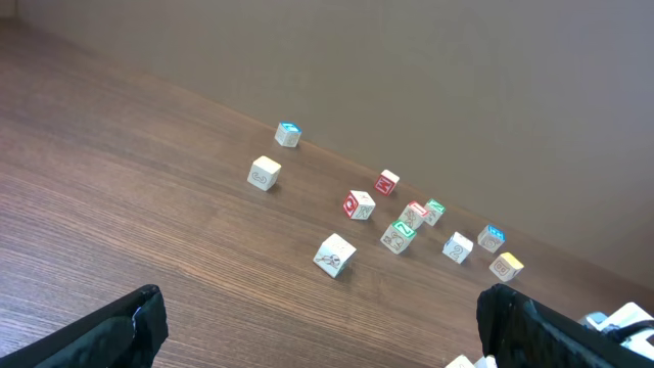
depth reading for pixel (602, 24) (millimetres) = 494
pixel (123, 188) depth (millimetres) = 332
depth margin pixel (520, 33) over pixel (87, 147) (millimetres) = 149
